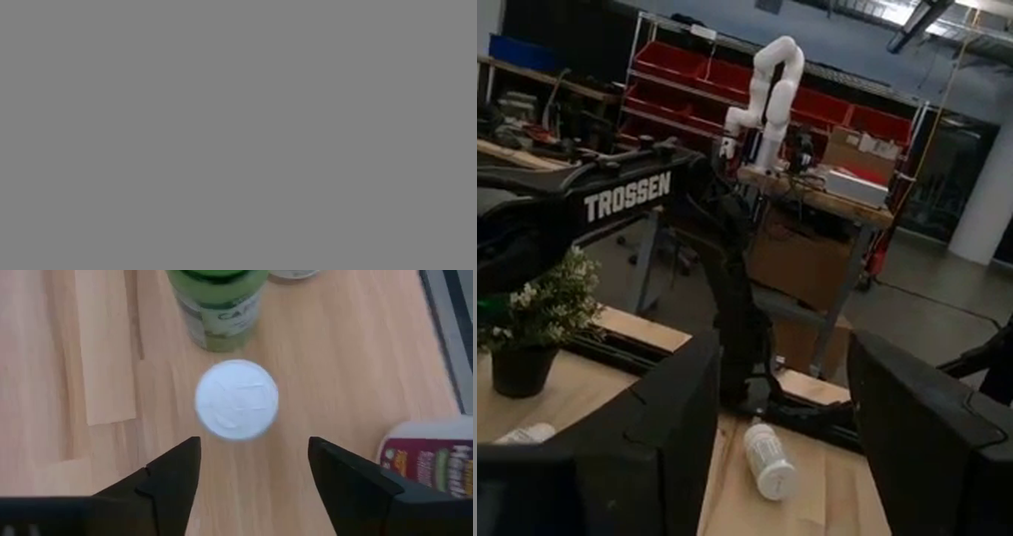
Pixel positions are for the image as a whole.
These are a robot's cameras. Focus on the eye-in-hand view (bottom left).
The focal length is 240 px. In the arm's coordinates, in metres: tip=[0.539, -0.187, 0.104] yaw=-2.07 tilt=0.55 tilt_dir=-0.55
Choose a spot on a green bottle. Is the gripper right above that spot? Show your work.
Green bottle: at (218, 303)
Going straight down, the gripper lands at: (248, 447)
Gap right in the picture ≈ -0.018 m
Gap up in the picture ≈ 0.060 m
Picture right, in the arm's axes = (cos(yaw), sin(yaw)) = (cos(-2.07), sin(-2.07)) = (-0.479, -0.878)
Picture up, in the arm's axes = (-sin(yaw), cos(yaw)) = (0.878, -0.479)
Move = gap right · picture right + gap up · picture up = -0.018 · (-0.479, -0.878) + 0.060 · (0.878, -0.479) = (0.061, -0.013) m
New position = tip + move = (0.539, -0.187) + (0.061, -0.013) = (0.600, -0.200) m
Length of the move = √(0.061² + (-0.013)²) = 0.062 m
Lined up (within 0.02 m)? 0.062 ≥ 0.02, so no
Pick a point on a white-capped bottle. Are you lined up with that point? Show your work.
White-capped bottle: at (237, 399)
Going straight down, the gripper lands at: (248, 447)
Gap right in the picture ≈ -0.010 m
Gap up in the picture ≈ 0.018 m
Picture right, in the arm's axes = (cos(yaw), sin(yaw)) = (cos(-2.07), sin(-2.07)) = (-0.479, -0.878)
Picture up, in the arm's axes = (-sin(yaw), cos(yaw)) = (0.878, -0.479)
Move = gap right · picture right + gap up · picture up = -0.010 · (-0.479, -0.878) + 0.018 · (0.878, -0.479) = (0.021, 0.000) m
New position = tip + move = (0.539, -0.187) + (0.021, 0.000) = (0.560, -0.187) m
Length of the move = √(0.021² + 0.000²) = 0.021 m
Lined up (within 0.02 m)? 0.021 ≥ 0.02, so no
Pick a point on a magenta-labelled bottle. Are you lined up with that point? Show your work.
Magenta-labelled bottle: at (428, 451)
Going straight down, the gripper lands at: (248, 447)
Gap right in the picture ≈ 0.091 m
Gap up in the picture ≈ -0.003 m
Picture right, in the arm's axes = (cos(yaw), sin(yaw)) = (cos(-2.07), sin(-2.07)) = (-0.479, -0.878)
Picture up, in the arm's axes = (-sin(yaw), cos(yaw)) = (0.878, -0.479)
Move = gap right · picture right + gap up · picture up = 0.091 · (-0.479, -0.878) + (-0.003) · (0.878, -0.479) = (-0.046, -0.078) m
New position = tip + move = (0.539, -0.187) + (-0.046, -0.078) = (0.493, -0.265) m
Length of the move = √((-0.046)² + (-0.078)²) = 0.091 m
Lined up (within 0.02 m)? 0.091 ≥ 0.02, so no
